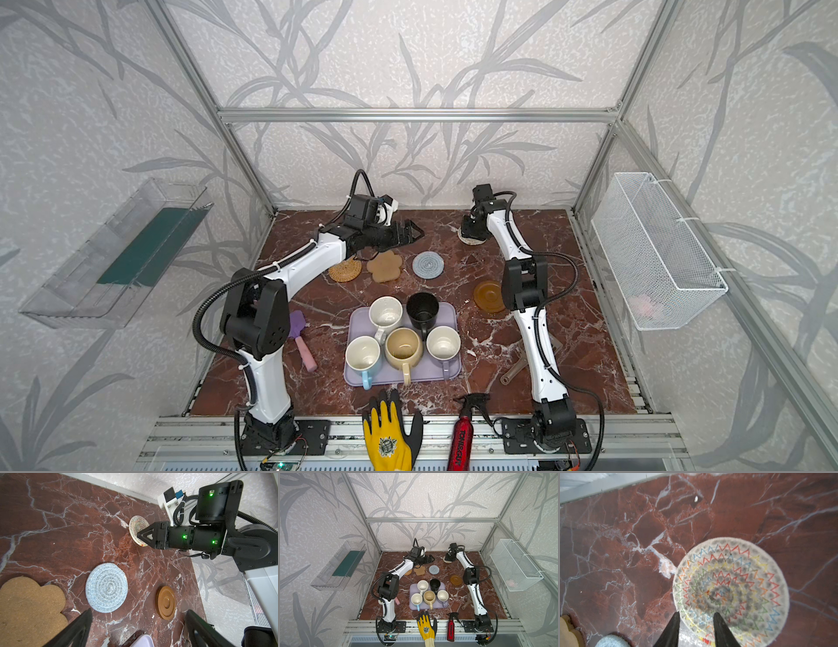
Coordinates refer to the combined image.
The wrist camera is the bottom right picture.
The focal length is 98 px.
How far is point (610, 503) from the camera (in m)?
0.14
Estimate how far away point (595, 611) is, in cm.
16.8
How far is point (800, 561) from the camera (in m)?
0.08
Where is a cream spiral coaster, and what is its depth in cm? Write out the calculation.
Position in the image: (731, 592)
Edges: (672, 592), (788, 592)
Apparent size = 788 - 672 = 116 px
Actual size ~ 10.6 cm
Depth = focal length * actual size / apparent size = 98 * 10.6 / 116 = 9.0 cm
